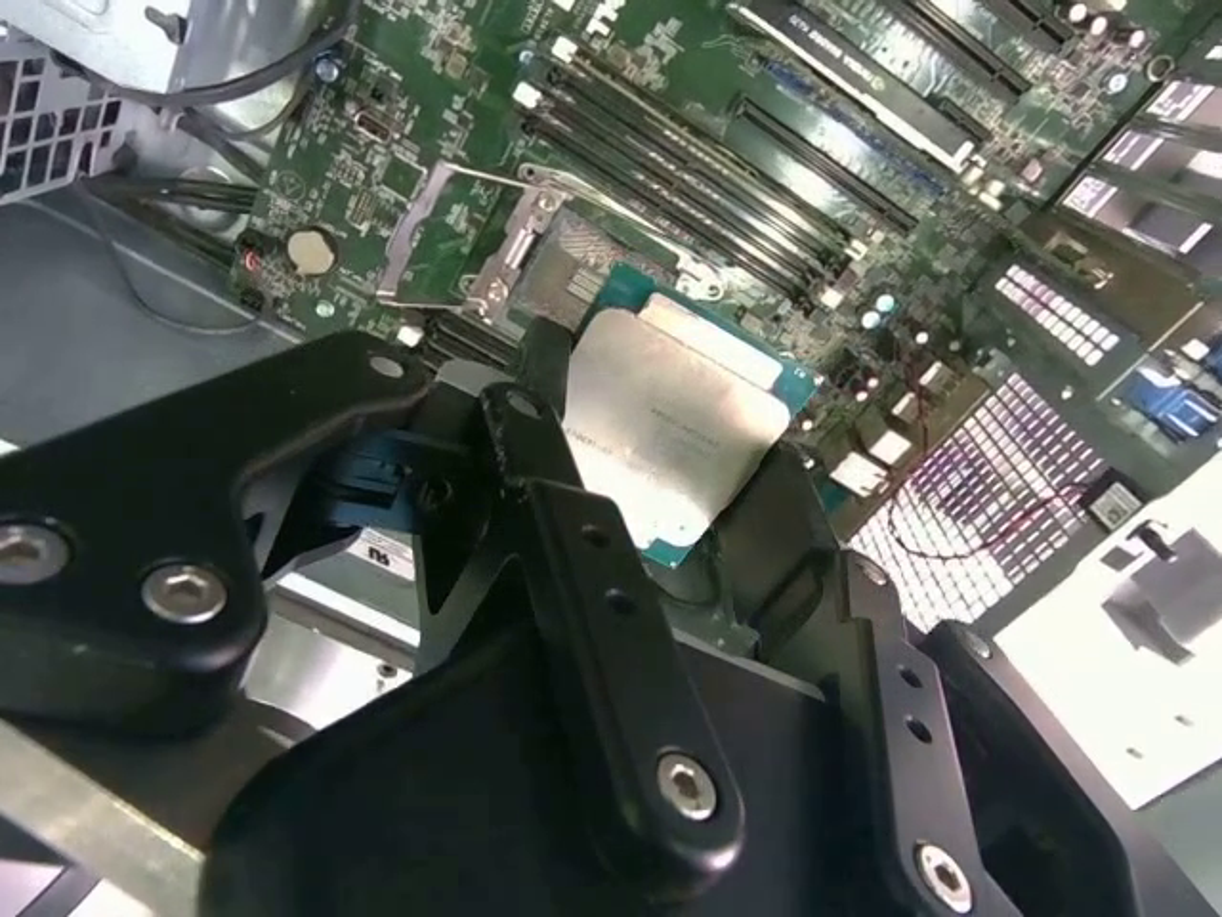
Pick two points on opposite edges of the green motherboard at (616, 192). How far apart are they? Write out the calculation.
Real size ≈ 33.9 cm
Endpoints: (262, 192), (1060, 192)
Size in pixels = 1060 - 262 = 798 px
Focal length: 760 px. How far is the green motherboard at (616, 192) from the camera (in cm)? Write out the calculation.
Distance from the camera = focal length * real size / size in pixels = 760 * 33.9 / 798 = 32.3 cm
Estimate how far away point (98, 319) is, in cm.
29.0
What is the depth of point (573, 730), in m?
0.066
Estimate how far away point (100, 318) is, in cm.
29.2
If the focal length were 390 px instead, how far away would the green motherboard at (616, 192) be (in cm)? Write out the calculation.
Distance from the camera = focal length * real size / size in pixels = 390 * 33.9 / 798 = 16.6 cm
